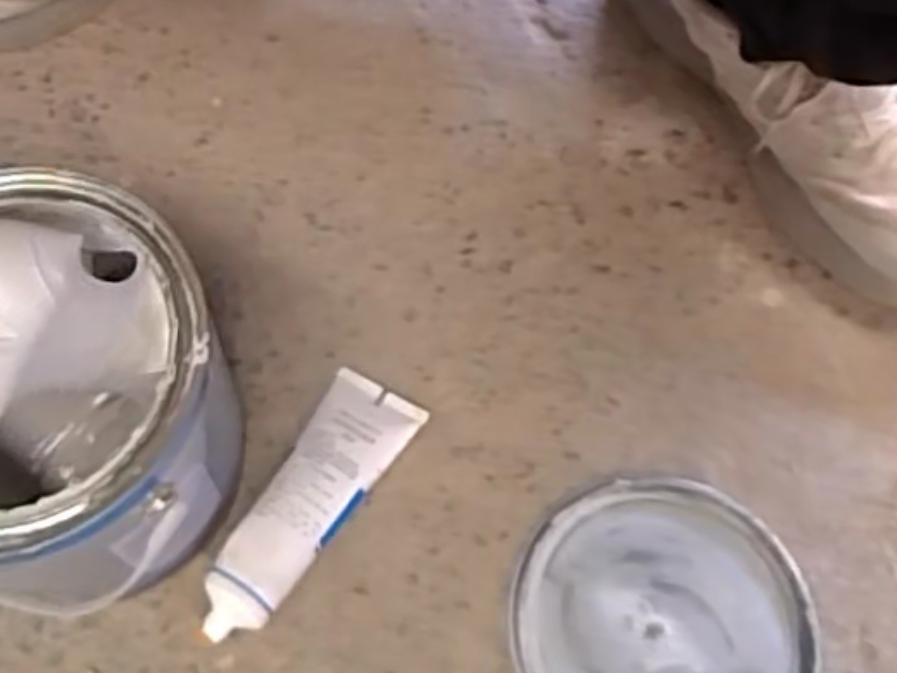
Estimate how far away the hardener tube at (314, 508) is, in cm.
51.2
